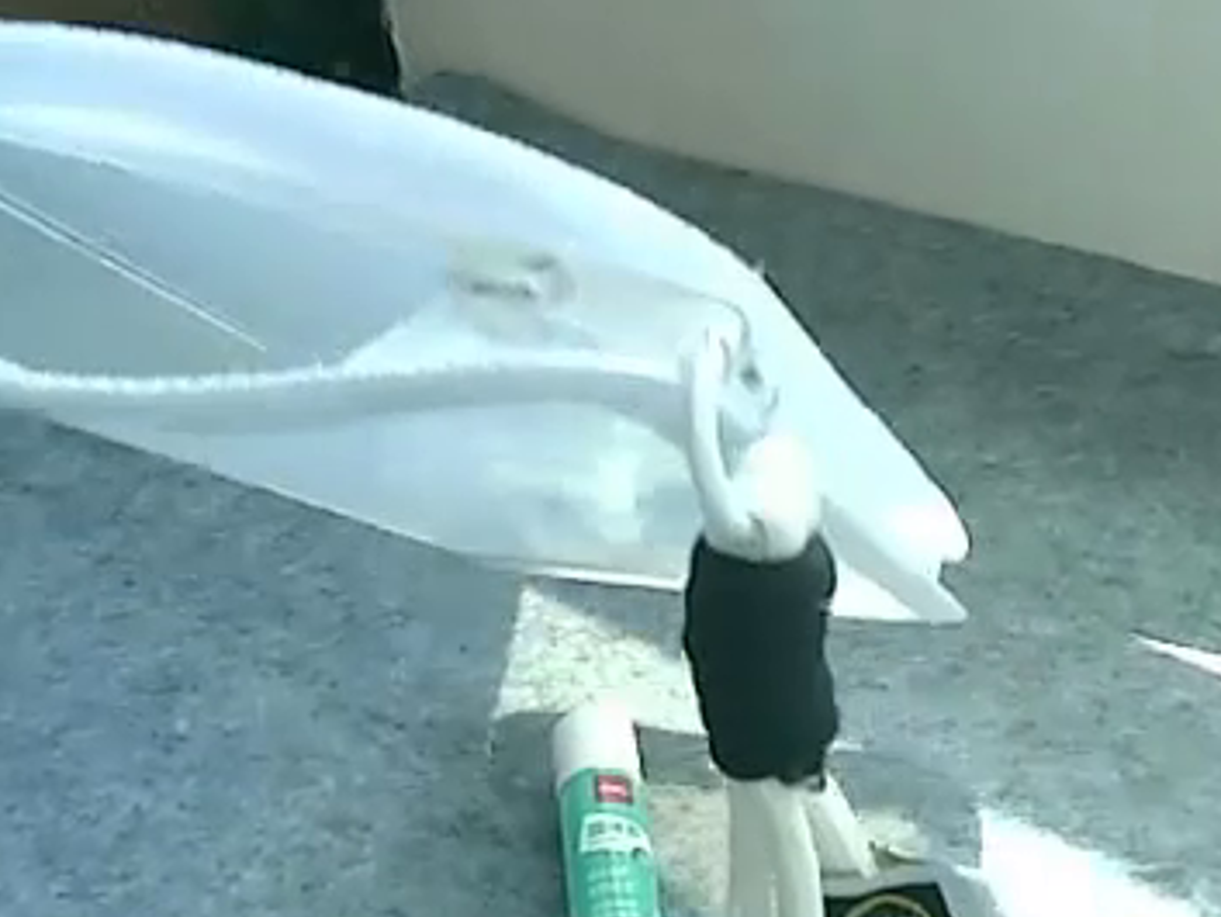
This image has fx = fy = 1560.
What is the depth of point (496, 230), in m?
0.17
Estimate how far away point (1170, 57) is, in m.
0.47
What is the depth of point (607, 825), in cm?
33.4
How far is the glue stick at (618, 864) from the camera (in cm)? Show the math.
Real span ≈ 1.8 cm
Edge pixels: (565, 873), (651, 860)
Span in pixels = sqrt((651 - 565)^2 + (873 - 860)^2) = 87 px
Depth = focal length * real span / span in pixels = 1560 * 1.8 / 87 = 32.3 cm
